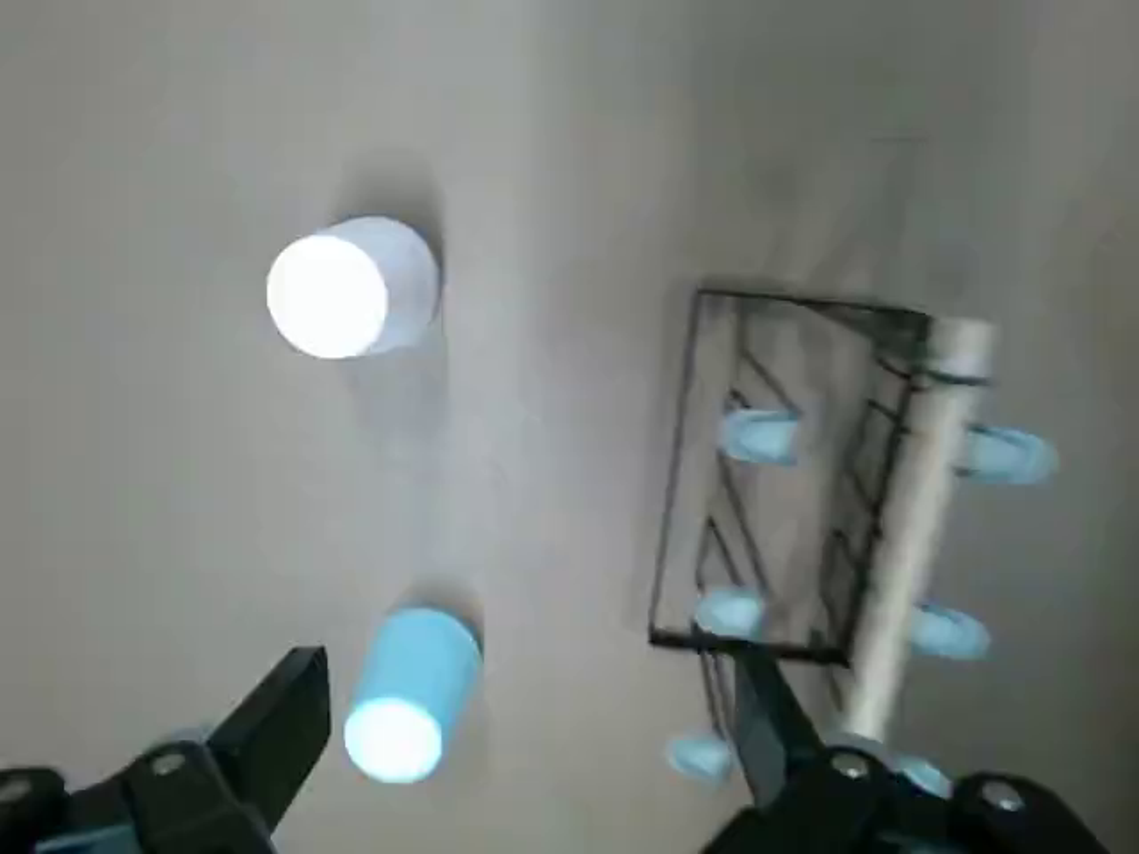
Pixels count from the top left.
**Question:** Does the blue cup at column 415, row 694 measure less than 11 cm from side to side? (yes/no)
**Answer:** Yes

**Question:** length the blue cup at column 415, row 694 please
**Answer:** Roughly 10.7 cm

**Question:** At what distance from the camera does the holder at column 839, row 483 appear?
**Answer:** Roughly 42.9 cm

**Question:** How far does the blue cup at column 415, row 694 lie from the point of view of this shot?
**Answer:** Roughly 38.7 cm

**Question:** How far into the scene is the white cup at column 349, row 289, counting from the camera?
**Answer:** Roughly 32.4 cm

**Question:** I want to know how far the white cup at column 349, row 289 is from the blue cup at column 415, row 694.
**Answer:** Roughly 22.4 cm

